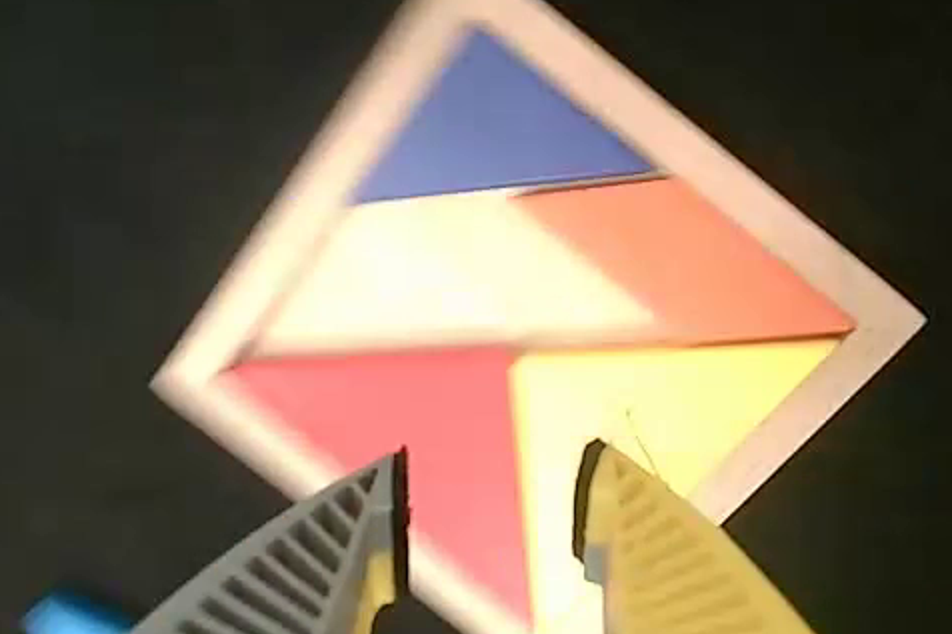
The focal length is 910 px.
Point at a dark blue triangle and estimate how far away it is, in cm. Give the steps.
Location: (485, 125)
Edges: (488, 33), (503, 187)
Size in pixels = sqrt((503 - 488)**2 + (187 - 33)**2) = 155 px
Real size ~ 3.5 cm
Distance from the camera = focal length * real size / size in pixels = 910 * 3.5 / 155 = 20.5 cm
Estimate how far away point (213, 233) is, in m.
0.23
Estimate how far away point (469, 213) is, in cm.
21.8
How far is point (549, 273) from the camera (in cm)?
21.8
